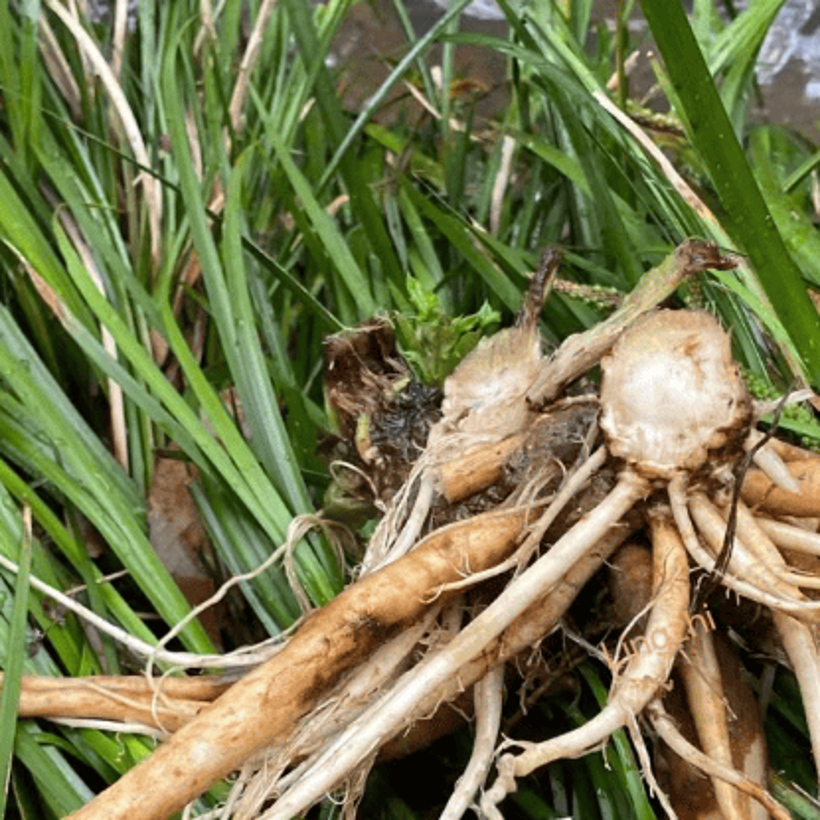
The range from the camera to the dead leaf on grass near (178, 528) is 0.63 m.
